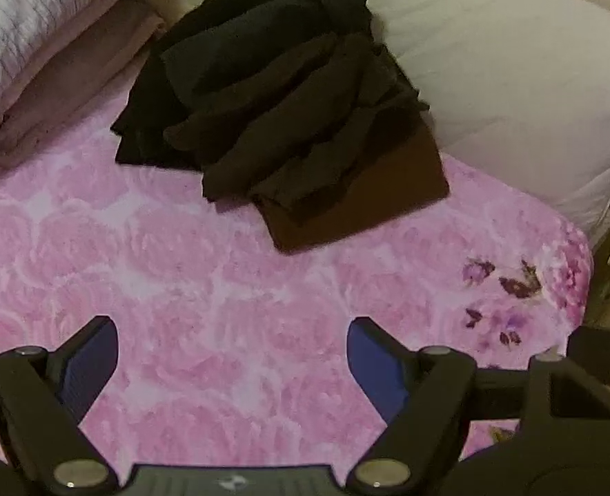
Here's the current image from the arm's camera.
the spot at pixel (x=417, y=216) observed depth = 28.1 in
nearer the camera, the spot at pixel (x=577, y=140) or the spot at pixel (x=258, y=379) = the spot at pixel (x=258, y=379)
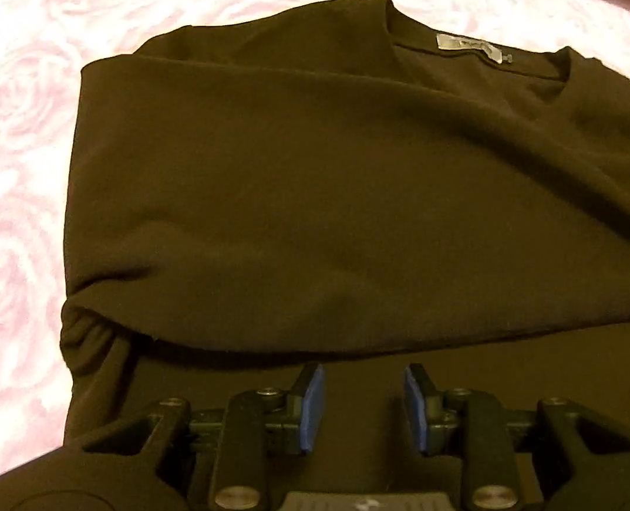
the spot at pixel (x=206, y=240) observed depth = 7.9 in
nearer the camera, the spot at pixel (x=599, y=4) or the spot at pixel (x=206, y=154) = the spot at pixel (x=206, y=154)
